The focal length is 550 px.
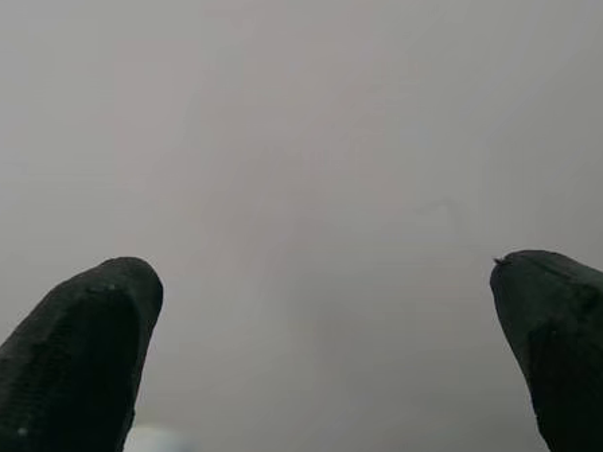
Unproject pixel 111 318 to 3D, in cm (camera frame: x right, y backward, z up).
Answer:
(-2.7, -7.7, -1.3)

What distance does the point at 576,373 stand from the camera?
0.243 ft

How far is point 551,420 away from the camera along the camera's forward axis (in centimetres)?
8.3

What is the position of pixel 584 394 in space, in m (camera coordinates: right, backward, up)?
(0.037, -0.073, -0.022)

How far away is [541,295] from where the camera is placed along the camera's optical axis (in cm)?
8.2

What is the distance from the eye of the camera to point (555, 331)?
78mm

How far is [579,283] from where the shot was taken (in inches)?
3.00

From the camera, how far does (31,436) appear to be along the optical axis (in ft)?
0.19

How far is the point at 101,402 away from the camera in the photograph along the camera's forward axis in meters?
0.07

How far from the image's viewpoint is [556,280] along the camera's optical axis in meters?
0.08

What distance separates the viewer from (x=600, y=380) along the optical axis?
6.9cm

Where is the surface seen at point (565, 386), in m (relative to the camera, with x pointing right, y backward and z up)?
(0.037, -0.077, -0.022)
